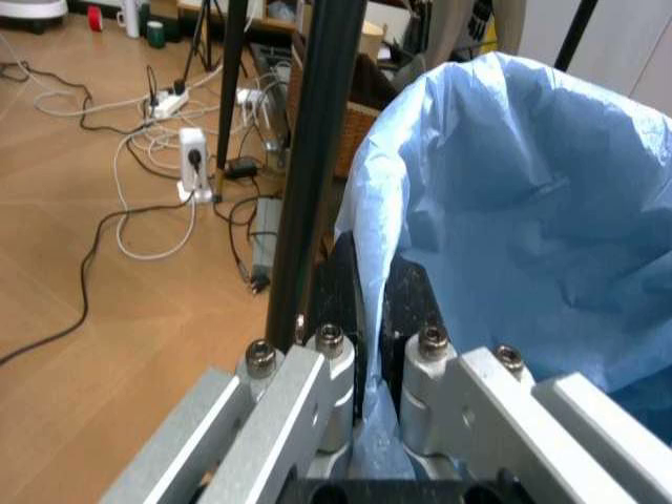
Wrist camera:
The range from the camera to point <435, 187> is 158 mm.
From the lens, point <110, 53> is about 1697 mm away.
Point <66, 442> appears at a camera distance of 572 mm.
The segment joining point <303, 191> and point <454, 186> has a length of 188 mm.
Of point <454, 186> and point <303, 191>, the one nearer the lens is point <454, 186>.
In this image, the depth of point <246, 76> is roughly 1845 mm.
The distance between the lens and point <113, 184> is 1041 mm.
